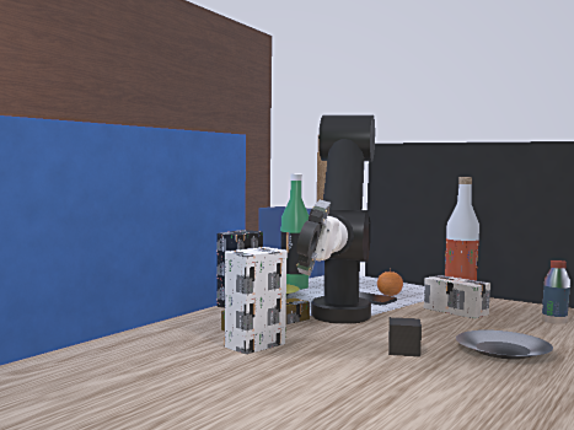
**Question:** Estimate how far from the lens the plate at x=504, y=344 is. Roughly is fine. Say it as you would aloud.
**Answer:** One hundred thirteen centimetres

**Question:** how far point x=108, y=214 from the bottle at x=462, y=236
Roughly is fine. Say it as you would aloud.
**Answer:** Eighty-six centimetres

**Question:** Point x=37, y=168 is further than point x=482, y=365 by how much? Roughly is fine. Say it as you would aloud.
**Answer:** Thirty-three centimetres

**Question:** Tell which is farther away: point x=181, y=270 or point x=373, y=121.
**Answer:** Point x=181, y=270

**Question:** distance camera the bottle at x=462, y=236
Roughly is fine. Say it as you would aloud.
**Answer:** One hundred fifty centimetres

